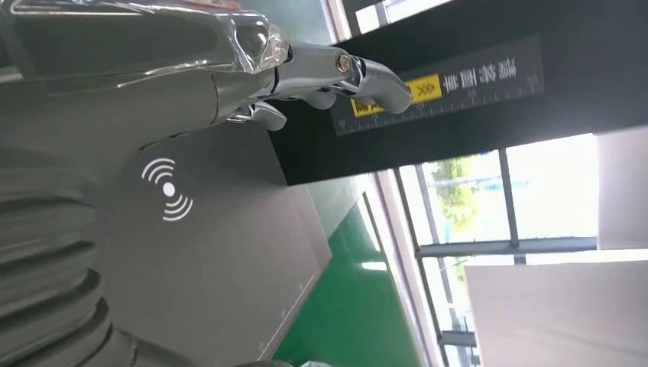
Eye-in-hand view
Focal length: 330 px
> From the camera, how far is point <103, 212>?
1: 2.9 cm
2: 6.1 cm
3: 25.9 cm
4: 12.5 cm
3
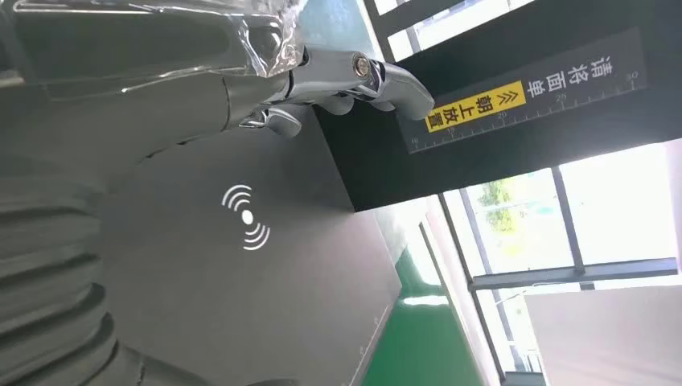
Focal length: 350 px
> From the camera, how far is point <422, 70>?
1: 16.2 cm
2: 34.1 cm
2
